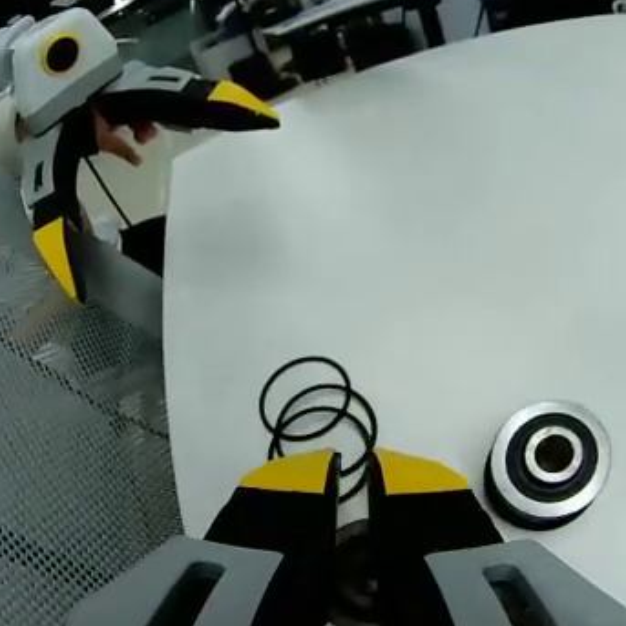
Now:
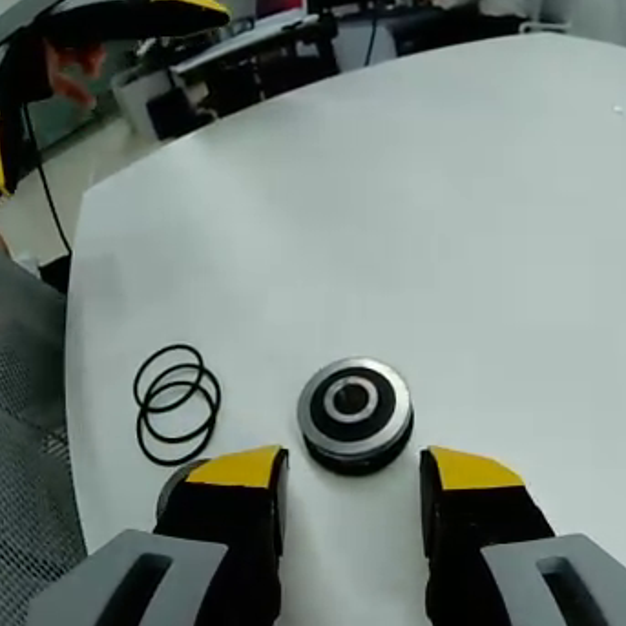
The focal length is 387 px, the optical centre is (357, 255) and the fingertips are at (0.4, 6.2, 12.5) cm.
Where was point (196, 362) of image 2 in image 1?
[341, 382]
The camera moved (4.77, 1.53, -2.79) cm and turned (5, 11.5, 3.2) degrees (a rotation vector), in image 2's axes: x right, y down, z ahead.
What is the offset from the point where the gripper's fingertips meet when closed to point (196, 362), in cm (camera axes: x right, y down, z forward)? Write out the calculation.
Match in image 1: (341, 382)
Lens distortion: too large to triangulate
Depth ≈ 18.3 cm
Right of the camera ≈ -8.3 cm
Down from the camera ≈ 5.5 cm
From the fingertips = (right, down, depth) - fingertips = (-8.3, 5.5, 18.3) - (0.4, 6.2, 12.5) = (-8.7, -0.7, 5.8) cm
Is that point where the fingertips would close? no
